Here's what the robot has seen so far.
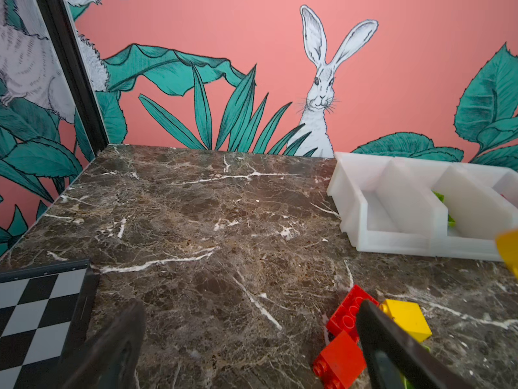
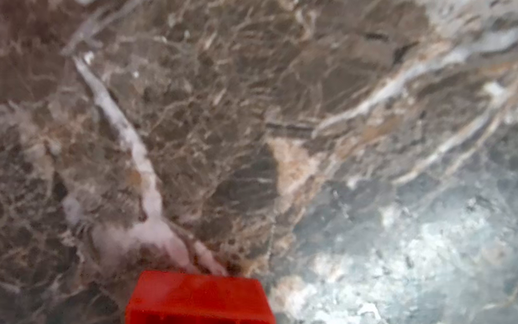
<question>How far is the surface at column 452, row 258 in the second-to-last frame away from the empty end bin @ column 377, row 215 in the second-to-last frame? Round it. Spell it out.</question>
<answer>Twelve centimetres.</answer>
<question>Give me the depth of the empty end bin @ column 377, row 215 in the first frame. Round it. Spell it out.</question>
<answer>Forty-three centimetres.</answer>
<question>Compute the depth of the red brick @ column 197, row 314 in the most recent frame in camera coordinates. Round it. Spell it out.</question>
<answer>Seven centimetres.</answer>
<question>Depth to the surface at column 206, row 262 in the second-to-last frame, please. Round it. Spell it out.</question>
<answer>Thirty-one centimetres.</answer>
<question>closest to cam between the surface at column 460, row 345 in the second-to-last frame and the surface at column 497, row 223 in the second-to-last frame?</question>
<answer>The surface at column 460, row 345 in the second-to-last frame.</answer>
